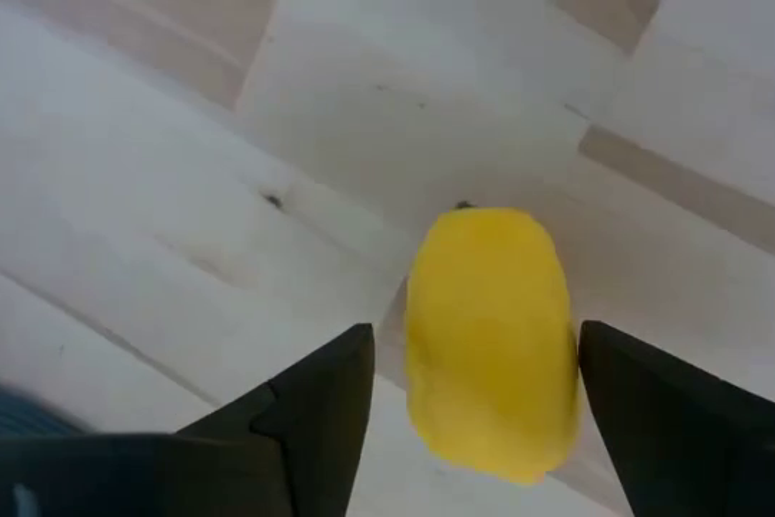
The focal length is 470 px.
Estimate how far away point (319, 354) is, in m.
0.09
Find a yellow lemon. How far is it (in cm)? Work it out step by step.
Position in the image: (490, 310)
Opposite edges: (486, 207), (498, 476)
Size in pixels = √((498 - 486)² + (476 - 207)²) = 269 px
Real size ≈ 6.5 cm
Depth = focal length · real size / size in pixels = 470 · 6.5 / 269 = 11.4 cm
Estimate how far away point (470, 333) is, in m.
0.11
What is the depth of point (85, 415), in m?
0.18
